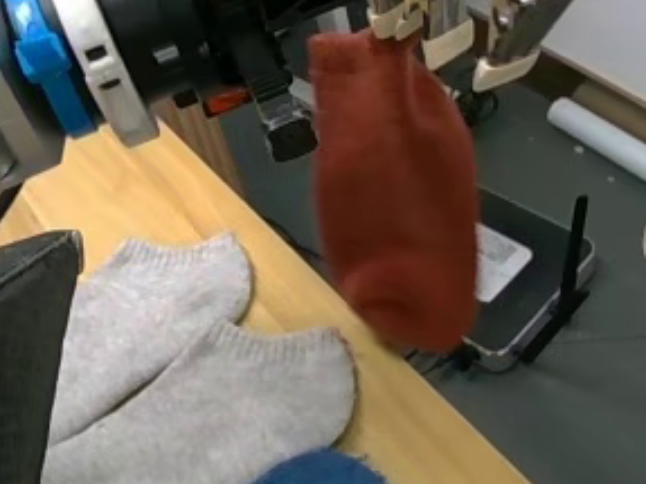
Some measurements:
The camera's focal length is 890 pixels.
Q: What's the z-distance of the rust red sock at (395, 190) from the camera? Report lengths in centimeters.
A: 36.0 cm
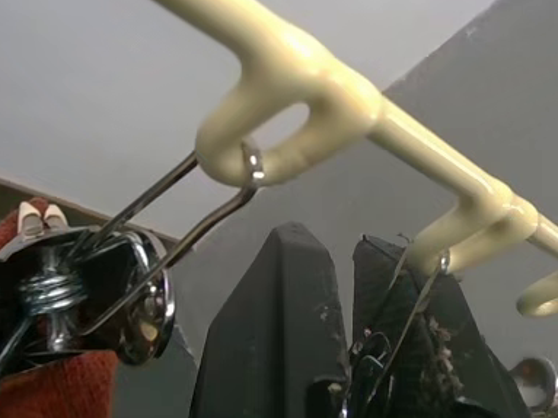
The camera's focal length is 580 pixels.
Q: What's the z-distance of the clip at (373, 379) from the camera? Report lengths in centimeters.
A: 7.4 cm
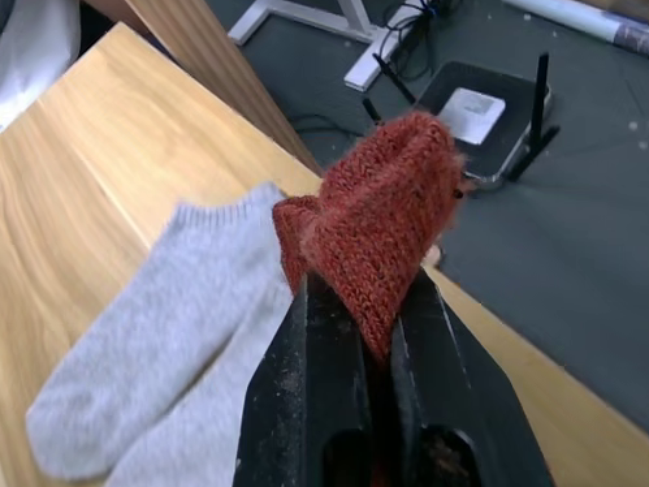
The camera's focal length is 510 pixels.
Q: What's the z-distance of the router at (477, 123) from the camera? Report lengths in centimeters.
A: 96.5 cm
